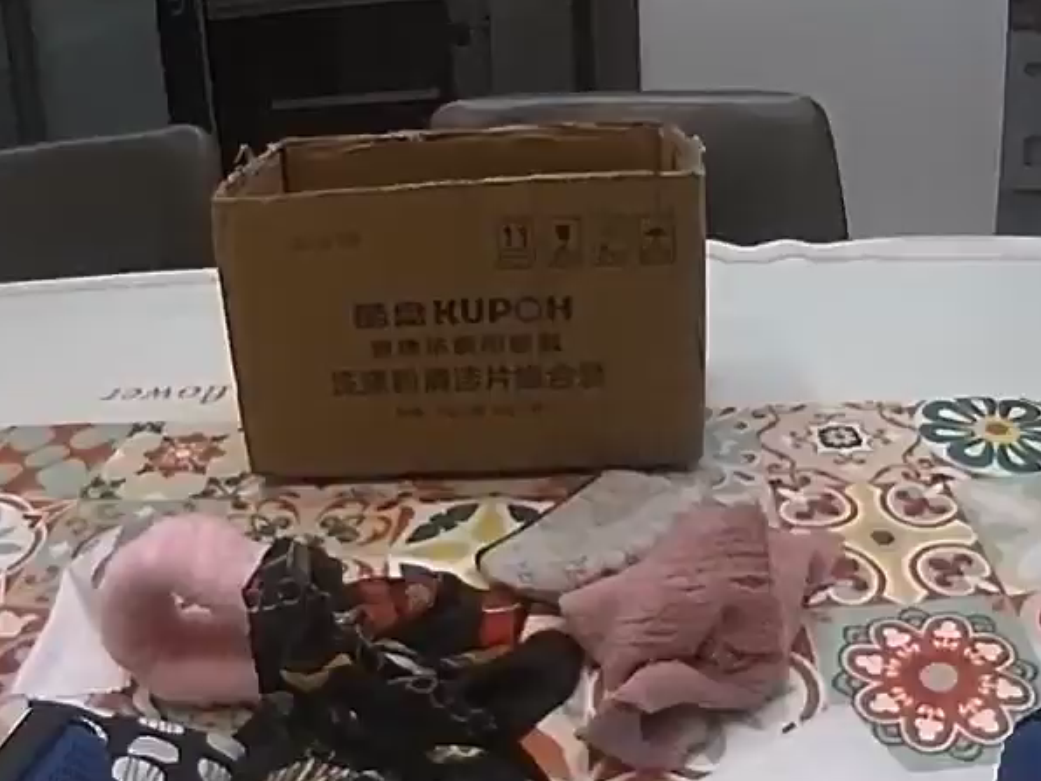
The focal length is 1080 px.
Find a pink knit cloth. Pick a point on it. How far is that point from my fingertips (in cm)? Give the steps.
Where the fingertips would meet: pixel (563, 699), depth ≈ 12.9 cm
Pink knit cloth: pixel (689, 629), depth ≈ 37.2 cm
Ahead = object depth - fingertip depth = 37.2 - 12.9 = 24.3 cm
Right of the fingertips ≈ 4.6 cm
Down from the fingertips ≈ 4.3 cm
Straight-line distance = √(ahead² + right² + down²) = √(24.3² + 4.6² + 4.3²) = 25.1 cm
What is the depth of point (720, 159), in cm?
91.7
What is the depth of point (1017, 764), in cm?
10.2
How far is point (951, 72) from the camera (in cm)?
157.0
